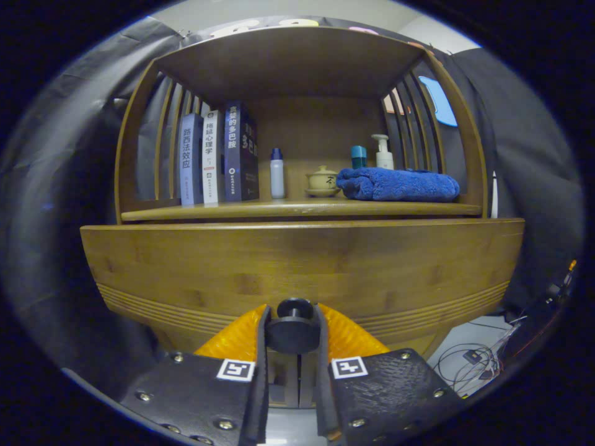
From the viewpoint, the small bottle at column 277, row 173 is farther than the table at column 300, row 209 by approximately 25.6 cm.
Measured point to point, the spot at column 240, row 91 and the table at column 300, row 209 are 52.2 cm apart.
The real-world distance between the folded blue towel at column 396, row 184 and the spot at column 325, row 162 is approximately 33.8 cm.
